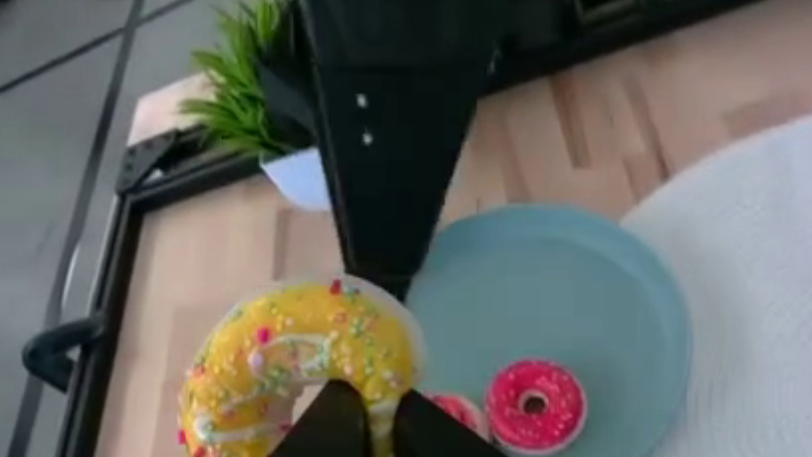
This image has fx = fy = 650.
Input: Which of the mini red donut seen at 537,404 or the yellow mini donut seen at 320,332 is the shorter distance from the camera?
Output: The yellow mini donut
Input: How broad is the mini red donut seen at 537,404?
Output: About 5 cm
